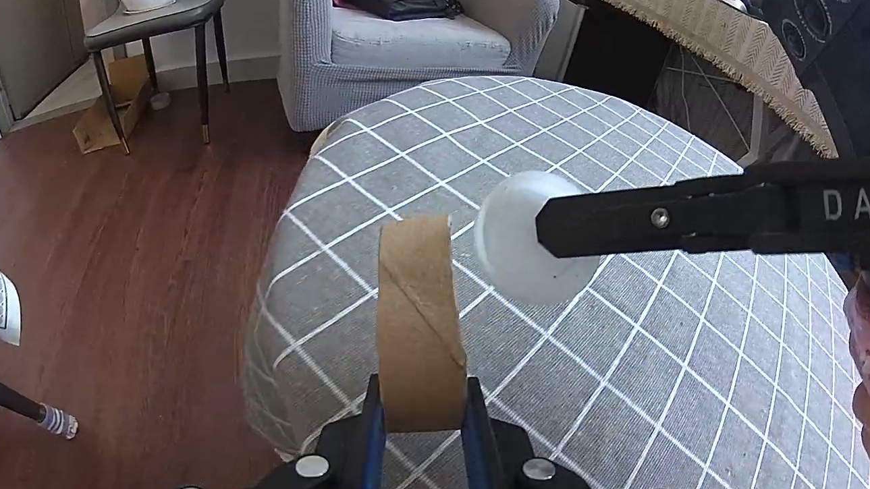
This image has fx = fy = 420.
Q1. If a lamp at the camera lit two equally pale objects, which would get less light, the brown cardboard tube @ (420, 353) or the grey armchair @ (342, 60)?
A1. The grey armchair

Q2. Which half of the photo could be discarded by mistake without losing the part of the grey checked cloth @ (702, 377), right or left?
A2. Left

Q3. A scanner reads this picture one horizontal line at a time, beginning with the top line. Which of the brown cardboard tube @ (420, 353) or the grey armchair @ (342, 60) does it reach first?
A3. The grey armchair

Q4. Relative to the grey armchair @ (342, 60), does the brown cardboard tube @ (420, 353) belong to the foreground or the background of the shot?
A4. The foreground

